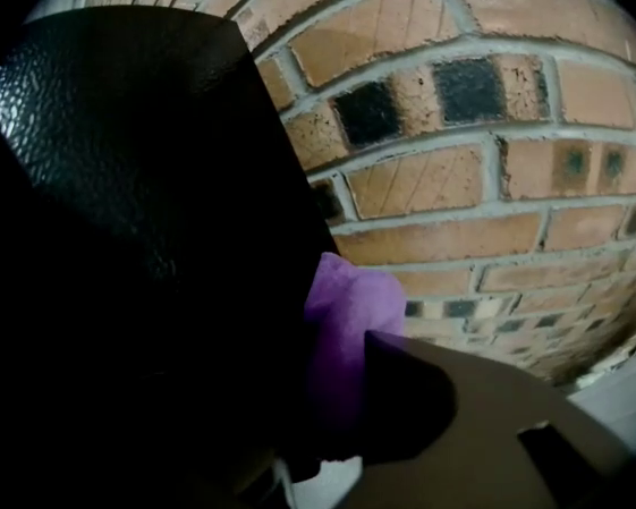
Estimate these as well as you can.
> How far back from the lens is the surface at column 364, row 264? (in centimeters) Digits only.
19.7
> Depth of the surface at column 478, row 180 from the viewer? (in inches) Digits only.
3.5
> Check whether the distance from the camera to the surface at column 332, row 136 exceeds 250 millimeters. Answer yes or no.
no
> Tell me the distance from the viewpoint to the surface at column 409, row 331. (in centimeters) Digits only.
26.4
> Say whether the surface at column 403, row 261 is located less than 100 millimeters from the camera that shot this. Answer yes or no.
no
